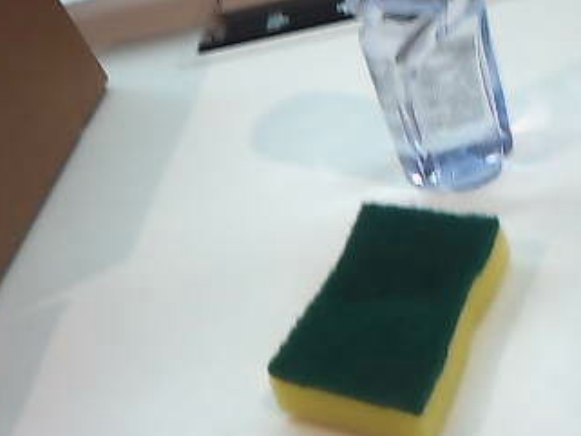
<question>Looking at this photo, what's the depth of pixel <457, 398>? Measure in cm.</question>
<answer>33.4cm</answer>
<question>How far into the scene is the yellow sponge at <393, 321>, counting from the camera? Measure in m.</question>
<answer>0.340m</answer>
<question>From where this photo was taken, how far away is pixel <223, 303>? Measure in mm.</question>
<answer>420mm</answer>
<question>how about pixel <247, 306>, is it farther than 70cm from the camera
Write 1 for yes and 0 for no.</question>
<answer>0</answer>
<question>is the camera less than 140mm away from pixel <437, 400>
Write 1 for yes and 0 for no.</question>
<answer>0</answer>
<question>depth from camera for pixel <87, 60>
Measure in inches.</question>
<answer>23.8in</answer>
